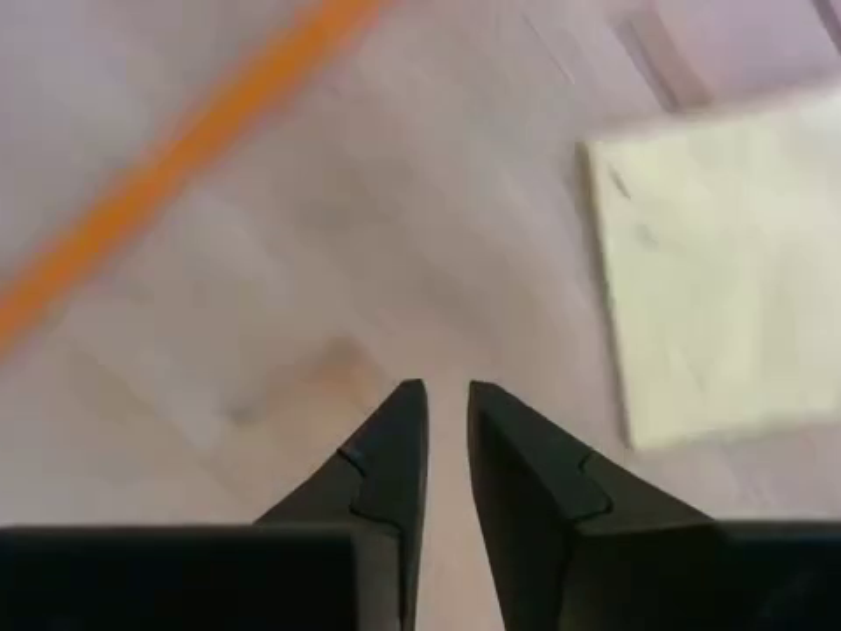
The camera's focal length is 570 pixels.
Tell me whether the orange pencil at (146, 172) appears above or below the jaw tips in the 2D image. Above
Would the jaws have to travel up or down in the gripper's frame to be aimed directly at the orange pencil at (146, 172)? Up
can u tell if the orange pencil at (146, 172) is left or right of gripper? Left
